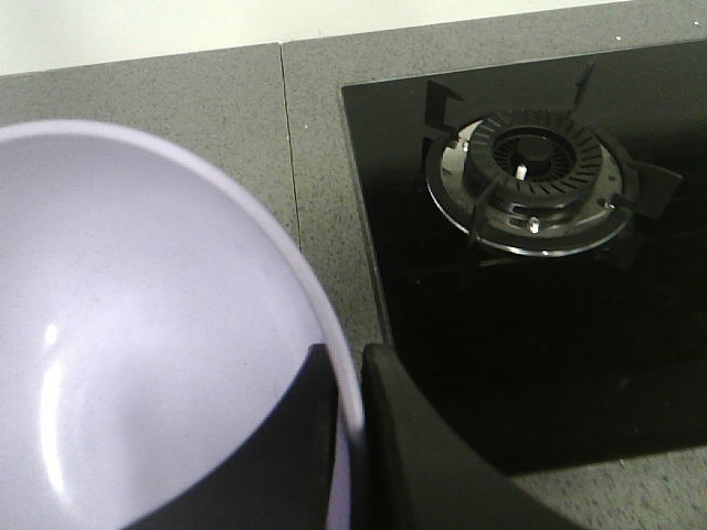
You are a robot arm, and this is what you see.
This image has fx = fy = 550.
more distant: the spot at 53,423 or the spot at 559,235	spot at 559,235
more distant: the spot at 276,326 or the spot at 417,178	spot at 417,178
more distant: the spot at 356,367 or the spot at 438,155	spot at 438,155
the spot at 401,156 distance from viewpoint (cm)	52
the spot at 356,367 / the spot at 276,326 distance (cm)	25
